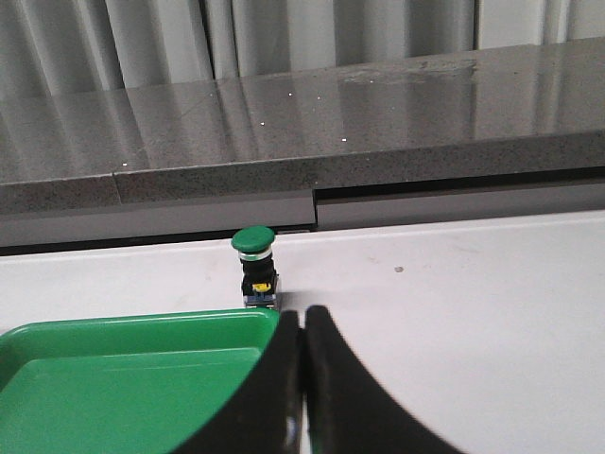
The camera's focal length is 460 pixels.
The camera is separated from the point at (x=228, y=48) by 1.075 m.
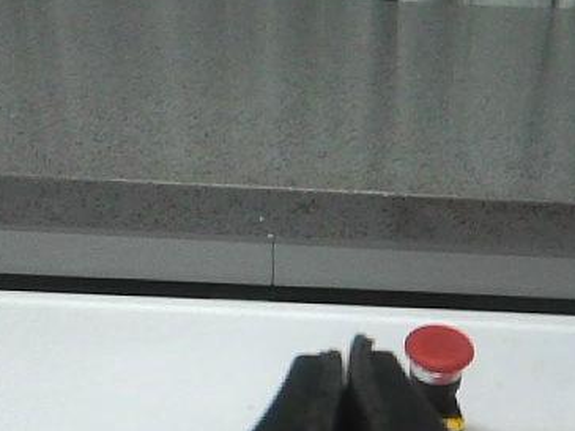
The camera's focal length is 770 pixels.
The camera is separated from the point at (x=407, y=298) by 0.601 m.
